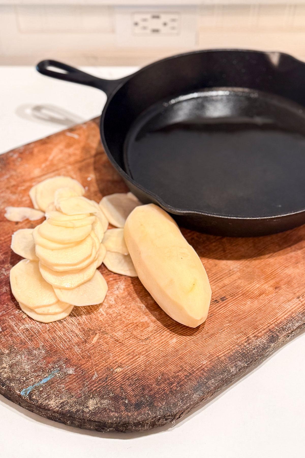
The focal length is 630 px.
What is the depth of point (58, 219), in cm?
61.1
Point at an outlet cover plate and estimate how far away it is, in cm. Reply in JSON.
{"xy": [156, 27], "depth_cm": 89.4}
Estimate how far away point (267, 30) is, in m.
0.903
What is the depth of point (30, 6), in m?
0.869
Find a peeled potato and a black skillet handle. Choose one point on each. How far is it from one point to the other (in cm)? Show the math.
Peeled potato: at (168, 265), depth ≈ 58.1 cm
Black skillet handle: at (77, 75), depth ≈ 73.9 cm
Offset across the image ≈ 23.5 cm
Depth offset = 73.9 − 58.1 = 15.8 cm
Total distance = √(offset across the image² + depth offset²) = √(23.5² + 15.8²) = 28.3 cm
